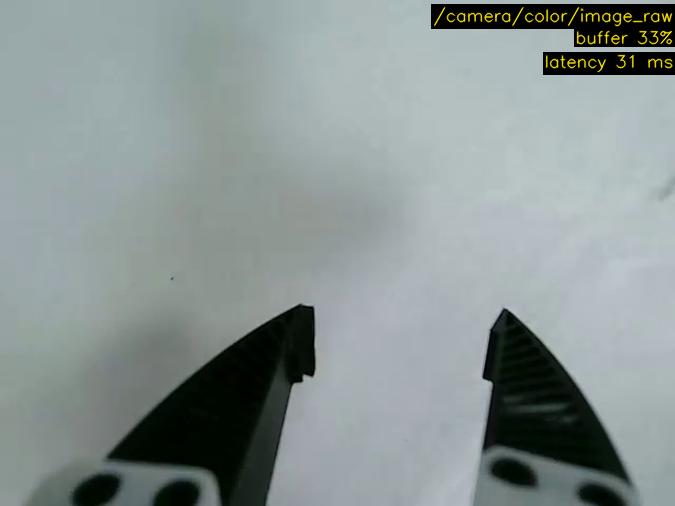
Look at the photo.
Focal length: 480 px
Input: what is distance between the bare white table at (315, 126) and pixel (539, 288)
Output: 11.3 cm
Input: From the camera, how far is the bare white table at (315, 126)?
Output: 20.8 cm
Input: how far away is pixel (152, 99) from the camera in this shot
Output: 21.8 cm
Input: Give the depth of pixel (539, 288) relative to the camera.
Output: 18.3 cm
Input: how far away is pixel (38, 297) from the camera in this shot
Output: 20.1 cm
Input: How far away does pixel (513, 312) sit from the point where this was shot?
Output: 18.2 cm
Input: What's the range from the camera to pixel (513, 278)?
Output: 18.5 cm
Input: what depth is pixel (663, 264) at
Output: 18.2 cm
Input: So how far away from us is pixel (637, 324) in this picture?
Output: 17.7 cm
